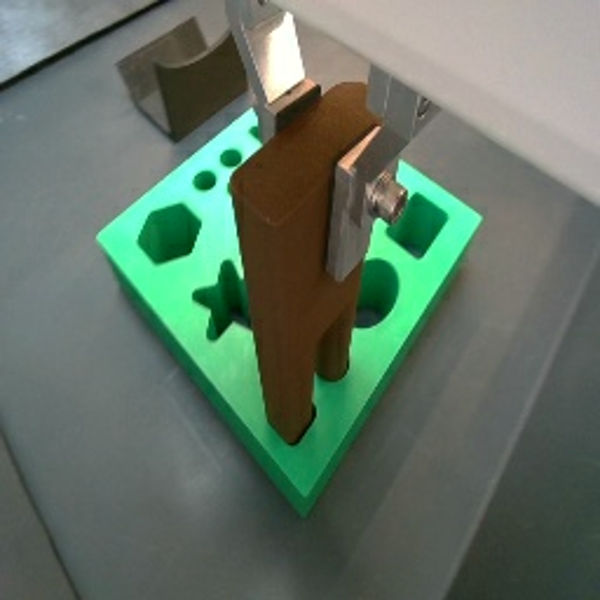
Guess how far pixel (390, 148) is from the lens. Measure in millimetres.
116 mm
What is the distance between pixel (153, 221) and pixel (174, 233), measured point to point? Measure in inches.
0.9 in
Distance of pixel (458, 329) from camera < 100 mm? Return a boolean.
false
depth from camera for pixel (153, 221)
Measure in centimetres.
31.6 cm
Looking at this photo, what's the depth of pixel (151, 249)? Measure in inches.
12.7 in
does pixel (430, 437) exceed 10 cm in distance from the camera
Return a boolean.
true
